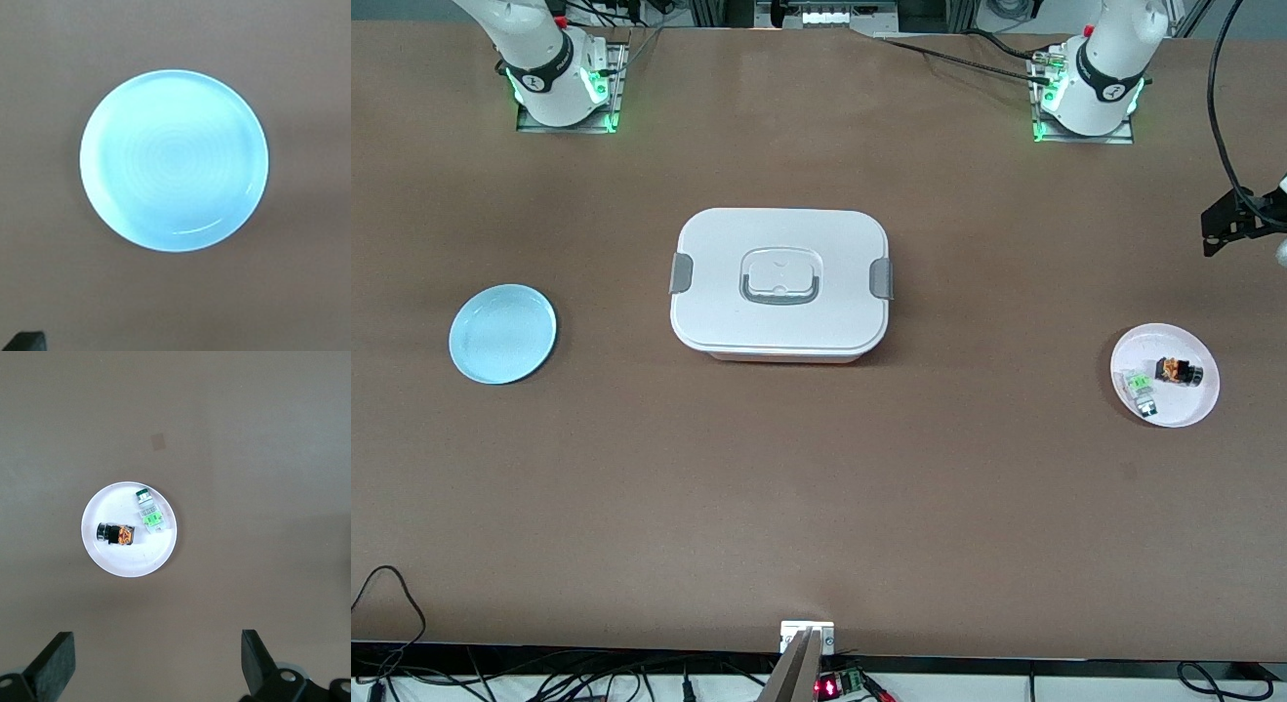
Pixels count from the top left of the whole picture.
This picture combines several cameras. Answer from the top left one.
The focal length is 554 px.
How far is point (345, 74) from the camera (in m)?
0.559
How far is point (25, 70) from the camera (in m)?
0.538
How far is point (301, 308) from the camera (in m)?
0.607
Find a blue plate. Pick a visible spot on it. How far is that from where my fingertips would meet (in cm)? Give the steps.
Where the fingertips would meet: pixel (213, 348), depth ≈ 16.4 cm
Blue plate: pixel (173, 159), depth ≈ 56.2 cm
Forward = object depth − fingertip depth = 56.2 − 16.4 = 39.8 cm
Right of the fingertips ≈ -6.7 cm
Down from the fingertips ≈ -4.8 cm
Distance = √(forward² + right² + down²) = √(39.8² + (-6.7)² + (-4.8)²) = 40.6 cm
